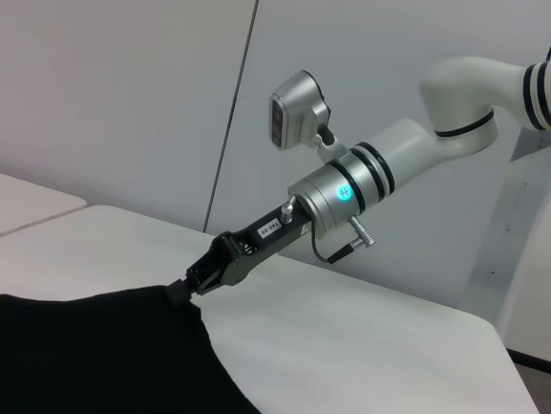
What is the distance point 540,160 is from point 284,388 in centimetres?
182.9

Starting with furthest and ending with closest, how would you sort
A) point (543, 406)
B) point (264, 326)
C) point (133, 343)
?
point (543, 406)
point (264, 326)
point (133, 343)

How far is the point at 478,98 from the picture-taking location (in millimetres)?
501

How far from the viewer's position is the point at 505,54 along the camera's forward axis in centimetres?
76.2

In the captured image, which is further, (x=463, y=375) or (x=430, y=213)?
(x=430, y=213)

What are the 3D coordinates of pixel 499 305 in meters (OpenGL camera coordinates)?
(0.821, -0.361, -2.147)

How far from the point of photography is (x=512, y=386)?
60.0 cm

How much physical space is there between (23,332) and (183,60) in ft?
1.62

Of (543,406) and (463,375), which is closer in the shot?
(463,375)

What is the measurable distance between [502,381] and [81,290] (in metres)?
0.44

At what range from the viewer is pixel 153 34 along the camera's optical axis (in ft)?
2.73

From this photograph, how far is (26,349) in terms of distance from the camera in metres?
0.43

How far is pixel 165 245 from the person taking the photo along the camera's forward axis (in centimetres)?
75.6

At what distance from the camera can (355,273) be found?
0.84m

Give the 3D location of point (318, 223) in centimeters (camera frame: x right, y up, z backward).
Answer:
(3.6, -1.4, -49.0)

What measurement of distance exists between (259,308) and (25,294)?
0.23 m

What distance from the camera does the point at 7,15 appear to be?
0.86 metres

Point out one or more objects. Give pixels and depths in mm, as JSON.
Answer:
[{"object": "wall panel", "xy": [116, 99], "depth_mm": 859}]
